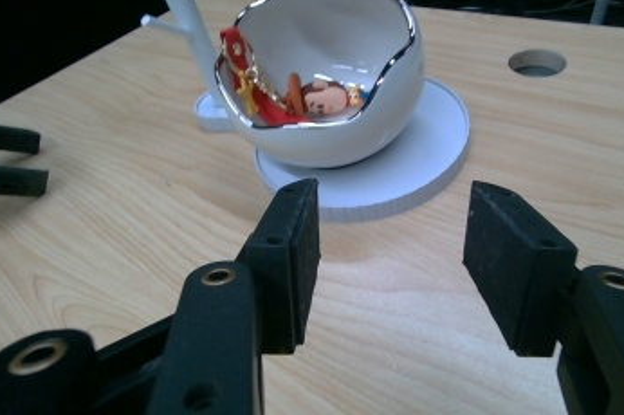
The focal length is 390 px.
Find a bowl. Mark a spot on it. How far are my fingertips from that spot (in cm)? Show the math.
Where the fingertips would meet: pixel (392, 221), depth ~ 11.2 cm
Bowl: pixel (318, 71), depth ~ 30.4 cm
Forward = object depth - fingertip depth = 30.4 - 11.2 = 19.2 cm
Right of the fingertips ~ -4.2 cm
Down from the fingertips ~ -10.5 cm
Distance = sqrt(forward**2 + right**2 + down**2) = sqrt(19.2**2 + (-4.2)**2 + (-10.5)**2) = 22.3 cm
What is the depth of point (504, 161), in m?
0.279
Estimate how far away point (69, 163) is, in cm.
36.2
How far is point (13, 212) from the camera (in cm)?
32.6
